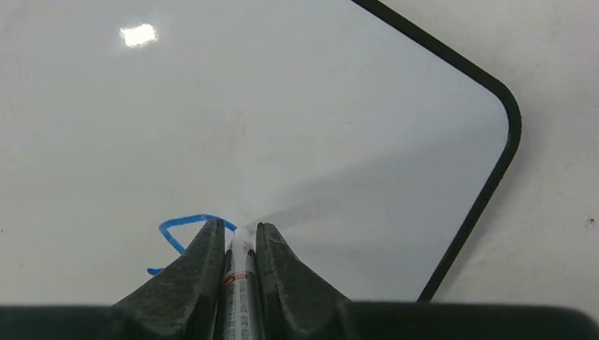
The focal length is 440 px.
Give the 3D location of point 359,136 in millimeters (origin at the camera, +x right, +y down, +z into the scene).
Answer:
(25, -14, 196)

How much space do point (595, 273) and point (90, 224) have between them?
0.724 feet

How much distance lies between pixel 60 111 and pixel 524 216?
0.705 feet

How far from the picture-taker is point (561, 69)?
234mm

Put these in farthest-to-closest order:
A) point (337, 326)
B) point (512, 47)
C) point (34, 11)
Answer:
point (512, 47) → point (34, 11) → point (337, 326)

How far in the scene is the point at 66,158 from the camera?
0.161 m

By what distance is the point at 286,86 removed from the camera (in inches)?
7.14

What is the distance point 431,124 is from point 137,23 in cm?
13.1

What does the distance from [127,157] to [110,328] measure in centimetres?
14.6

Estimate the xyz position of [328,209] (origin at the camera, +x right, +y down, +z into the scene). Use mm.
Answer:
(12, 17, 198)

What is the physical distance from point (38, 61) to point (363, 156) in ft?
0.447

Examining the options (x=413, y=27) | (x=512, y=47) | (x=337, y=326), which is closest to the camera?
(x=337, y=326)

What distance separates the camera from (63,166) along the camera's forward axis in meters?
0.161

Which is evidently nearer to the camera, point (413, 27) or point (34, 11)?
point (34, 11)

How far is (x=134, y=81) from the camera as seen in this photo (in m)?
0.164

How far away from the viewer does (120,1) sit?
0.158 meters

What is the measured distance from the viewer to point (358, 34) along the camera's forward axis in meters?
0.185

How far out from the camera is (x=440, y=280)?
21.2cm

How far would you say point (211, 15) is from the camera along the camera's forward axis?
0.550 ft

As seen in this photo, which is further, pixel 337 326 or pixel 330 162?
pixel 330 162

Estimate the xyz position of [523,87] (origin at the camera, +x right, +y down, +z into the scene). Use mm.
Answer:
(113, -42, 240)

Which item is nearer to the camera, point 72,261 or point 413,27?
point 72,261

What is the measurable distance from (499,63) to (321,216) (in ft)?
0.433
